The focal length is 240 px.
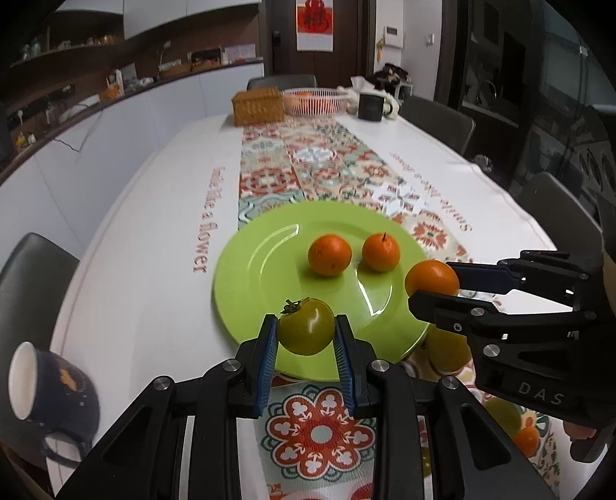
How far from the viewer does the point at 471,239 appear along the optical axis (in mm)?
287

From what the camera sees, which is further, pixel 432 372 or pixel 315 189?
pixel 315 189

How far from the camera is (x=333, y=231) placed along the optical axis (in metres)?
0.282

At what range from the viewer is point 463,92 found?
115.6cm

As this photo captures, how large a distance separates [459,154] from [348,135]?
1.155 feet

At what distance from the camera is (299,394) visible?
167 mm

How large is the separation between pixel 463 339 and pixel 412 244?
0.426ft

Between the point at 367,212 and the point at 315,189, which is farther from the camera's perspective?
the point at 315,189

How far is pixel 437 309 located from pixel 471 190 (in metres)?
0.429

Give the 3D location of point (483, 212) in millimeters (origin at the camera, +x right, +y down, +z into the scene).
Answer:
(325, -90, 337)

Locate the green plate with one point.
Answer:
(246, 269)

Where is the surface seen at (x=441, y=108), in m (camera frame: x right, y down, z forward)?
(0.465, -0.525, 0.584)

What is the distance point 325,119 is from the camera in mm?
671

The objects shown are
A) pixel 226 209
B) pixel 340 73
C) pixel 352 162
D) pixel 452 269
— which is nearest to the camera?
pixel 452 269

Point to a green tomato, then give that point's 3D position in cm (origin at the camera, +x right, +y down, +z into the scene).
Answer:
(307, 327), at (0.1, 2.9, 10.1)

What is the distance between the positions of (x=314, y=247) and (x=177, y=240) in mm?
197

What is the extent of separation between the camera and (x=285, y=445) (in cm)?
13.8

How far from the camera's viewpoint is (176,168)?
1.484 ft

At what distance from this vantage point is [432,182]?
0.392 m
